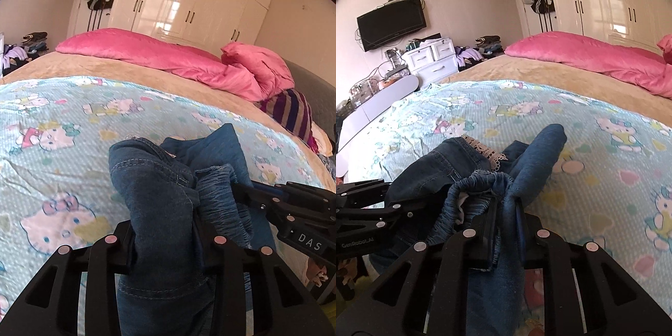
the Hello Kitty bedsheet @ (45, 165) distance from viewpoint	17.5 cm
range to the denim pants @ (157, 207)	9.3 cm
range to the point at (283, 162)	37.9 cm
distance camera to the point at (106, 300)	3.8 cm
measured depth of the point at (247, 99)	79.9 cm
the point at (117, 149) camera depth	13.6 cm
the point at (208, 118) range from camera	40.5 cm
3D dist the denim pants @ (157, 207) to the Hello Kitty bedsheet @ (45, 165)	18.6 cm
